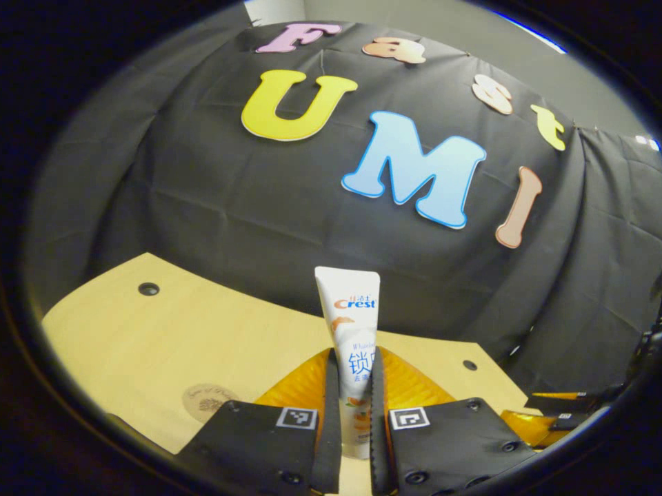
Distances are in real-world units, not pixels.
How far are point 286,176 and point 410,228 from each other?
0.441 metres

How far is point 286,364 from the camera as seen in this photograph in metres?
0.383

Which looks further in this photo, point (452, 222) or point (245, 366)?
point (452, 222)

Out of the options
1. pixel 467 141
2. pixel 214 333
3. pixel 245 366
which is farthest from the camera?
pixel 467 141

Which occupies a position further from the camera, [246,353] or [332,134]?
[332,134]

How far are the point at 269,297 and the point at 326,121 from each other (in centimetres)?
70.6

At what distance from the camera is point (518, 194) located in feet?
1.892

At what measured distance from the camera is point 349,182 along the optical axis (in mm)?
661

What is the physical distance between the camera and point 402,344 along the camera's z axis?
560 mm

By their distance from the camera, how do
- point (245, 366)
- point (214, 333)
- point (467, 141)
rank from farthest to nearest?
point (467, 141) > point (214, 333) > point (245, 366)

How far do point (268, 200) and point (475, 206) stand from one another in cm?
68.8

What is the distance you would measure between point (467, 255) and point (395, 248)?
27.0 centimetres

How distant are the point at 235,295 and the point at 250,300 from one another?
0.048 metres

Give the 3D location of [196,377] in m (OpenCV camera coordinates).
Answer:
(-0.238, 0.240, 0.258)

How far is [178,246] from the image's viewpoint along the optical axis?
26.13 inches

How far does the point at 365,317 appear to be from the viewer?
11.6 cm

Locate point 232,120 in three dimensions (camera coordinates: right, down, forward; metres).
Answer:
(-0.366, -0.512, 0.603)

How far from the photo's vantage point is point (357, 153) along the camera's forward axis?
0.656m

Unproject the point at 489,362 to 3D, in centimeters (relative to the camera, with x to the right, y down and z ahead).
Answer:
(52.9, 44.7, 50.8)

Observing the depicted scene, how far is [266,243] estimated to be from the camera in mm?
689

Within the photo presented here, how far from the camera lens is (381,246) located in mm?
699

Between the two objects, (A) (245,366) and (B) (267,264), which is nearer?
(A) (245,366)

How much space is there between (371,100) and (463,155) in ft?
1.289
